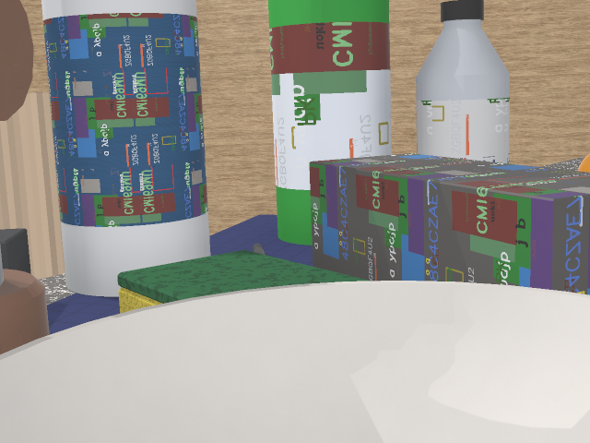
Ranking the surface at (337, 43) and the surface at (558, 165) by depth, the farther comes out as the surface at (558, 165).
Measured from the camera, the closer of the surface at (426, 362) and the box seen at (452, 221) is the surface at (426, 362).
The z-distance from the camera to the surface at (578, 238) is 30 cm.
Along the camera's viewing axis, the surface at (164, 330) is 23 cm out.
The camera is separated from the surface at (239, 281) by 34 cm.
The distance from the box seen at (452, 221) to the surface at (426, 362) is 12 cm.
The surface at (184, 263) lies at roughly 38 cm from the camera.
